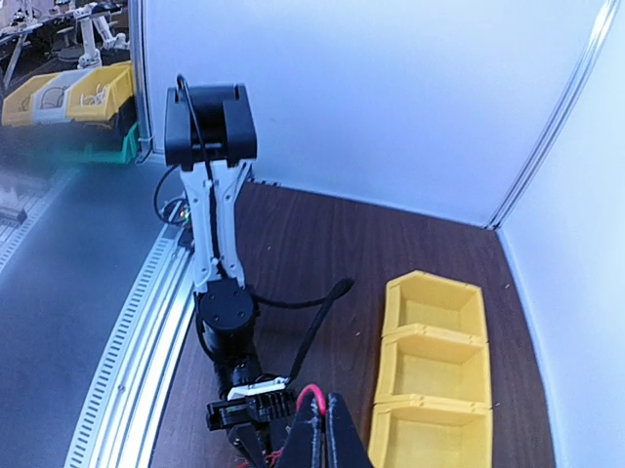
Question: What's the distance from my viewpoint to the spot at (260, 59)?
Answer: 0.638 meters

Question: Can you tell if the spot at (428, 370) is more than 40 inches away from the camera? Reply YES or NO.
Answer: NO

